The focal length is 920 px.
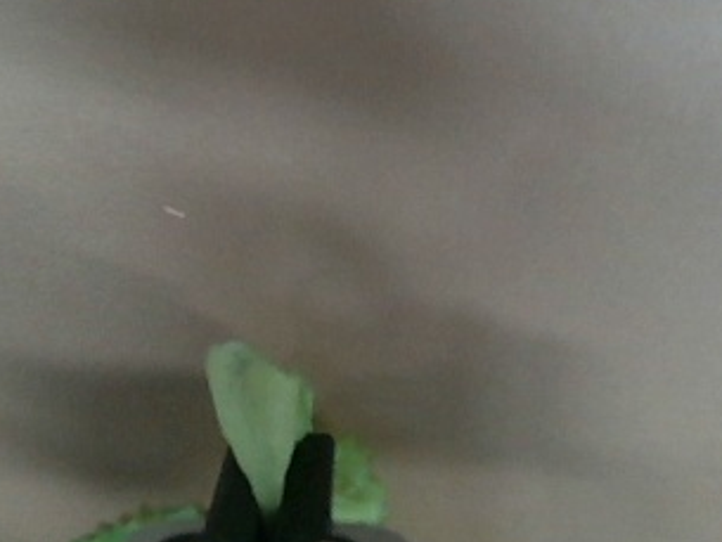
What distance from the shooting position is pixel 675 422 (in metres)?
0.186

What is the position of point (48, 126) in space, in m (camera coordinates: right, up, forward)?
(-0.056, 0.026, 0.162)

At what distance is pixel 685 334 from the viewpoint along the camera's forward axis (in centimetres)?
17.8

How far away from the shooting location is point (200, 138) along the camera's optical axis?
0.163 m

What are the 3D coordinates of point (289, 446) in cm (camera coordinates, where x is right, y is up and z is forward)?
(-1.2, -2.8, 15.6)

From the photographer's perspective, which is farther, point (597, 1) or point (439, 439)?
point (439, 439)

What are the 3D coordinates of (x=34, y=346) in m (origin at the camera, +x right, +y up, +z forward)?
(-0.063, -0.014, 0.179)

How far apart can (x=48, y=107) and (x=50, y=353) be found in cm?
4.9

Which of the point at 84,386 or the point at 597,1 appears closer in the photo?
the point at 597,1

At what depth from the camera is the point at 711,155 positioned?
0.539 ft

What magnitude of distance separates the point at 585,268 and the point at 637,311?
1.4 cm

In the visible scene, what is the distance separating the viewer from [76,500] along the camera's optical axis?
19.3cm

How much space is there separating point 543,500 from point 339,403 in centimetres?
4.7

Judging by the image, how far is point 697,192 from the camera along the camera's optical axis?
0.548 ft

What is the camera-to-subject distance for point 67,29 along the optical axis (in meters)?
0.155

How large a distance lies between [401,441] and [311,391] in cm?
2.2

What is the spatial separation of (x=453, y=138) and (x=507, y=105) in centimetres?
1.1

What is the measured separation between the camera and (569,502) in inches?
7.61

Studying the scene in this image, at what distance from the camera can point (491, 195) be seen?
16.7 centimetres

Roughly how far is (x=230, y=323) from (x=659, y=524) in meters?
0.097

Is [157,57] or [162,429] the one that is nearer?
[157,57]
